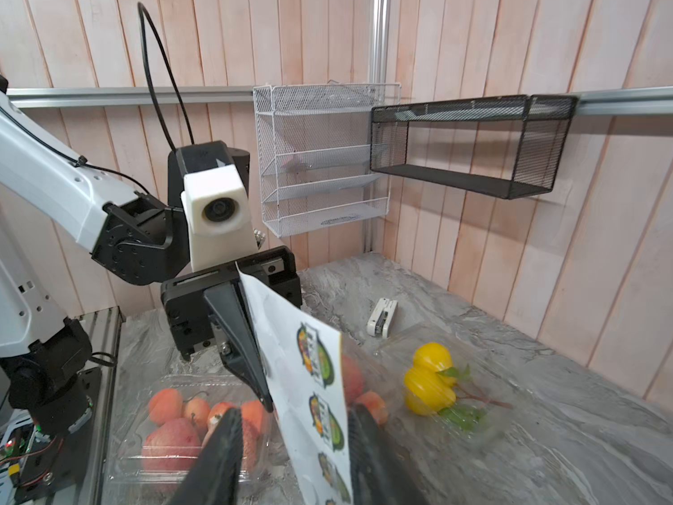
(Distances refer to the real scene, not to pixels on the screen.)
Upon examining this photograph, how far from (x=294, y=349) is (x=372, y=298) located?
1.994 ft

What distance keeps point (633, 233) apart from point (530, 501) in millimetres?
381

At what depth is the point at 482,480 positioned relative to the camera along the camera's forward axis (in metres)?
0.375

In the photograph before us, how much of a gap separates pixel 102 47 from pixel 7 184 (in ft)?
1.436

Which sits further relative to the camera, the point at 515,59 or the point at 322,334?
the point at 515,59

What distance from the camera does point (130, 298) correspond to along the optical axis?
2.252ft

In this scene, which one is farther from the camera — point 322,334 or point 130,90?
point 130,90

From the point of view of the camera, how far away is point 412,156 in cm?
79.9

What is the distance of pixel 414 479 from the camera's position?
0.372m

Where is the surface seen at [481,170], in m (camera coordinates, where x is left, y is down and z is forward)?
(-0.294, -0.159, 0.669)

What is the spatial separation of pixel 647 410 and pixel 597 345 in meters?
0.099

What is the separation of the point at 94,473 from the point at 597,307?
2.540 ft

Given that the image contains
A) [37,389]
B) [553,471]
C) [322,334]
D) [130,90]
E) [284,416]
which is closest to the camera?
[322,334]

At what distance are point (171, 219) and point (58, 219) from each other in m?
0.115

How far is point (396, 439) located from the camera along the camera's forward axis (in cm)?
41.3

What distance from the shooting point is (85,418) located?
0.390m

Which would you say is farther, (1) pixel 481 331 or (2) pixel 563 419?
(1) pixel 481 331

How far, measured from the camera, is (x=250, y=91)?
67.1 centimetres

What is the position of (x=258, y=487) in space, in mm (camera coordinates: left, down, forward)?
(95, 260, 348)

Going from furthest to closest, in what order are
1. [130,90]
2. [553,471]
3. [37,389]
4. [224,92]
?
[224,92], [130,90], [553,471], [37,389]

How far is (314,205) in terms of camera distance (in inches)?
29.90

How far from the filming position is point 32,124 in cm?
25.7

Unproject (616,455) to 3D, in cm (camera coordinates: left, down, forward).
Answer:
(-33.6, 23.0, 41.6)
